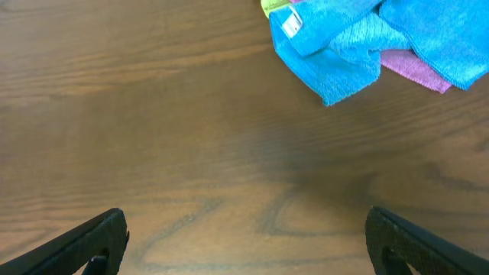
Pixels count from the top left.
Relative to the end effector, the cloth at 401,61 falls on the right.
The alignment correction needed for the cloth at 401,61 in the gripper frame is 7.2 in to the right and 1.3 in up.
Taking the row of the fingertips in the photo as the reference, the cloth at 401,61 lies above it.
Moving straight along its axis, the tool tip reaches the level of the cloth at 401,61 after 8.8 in.
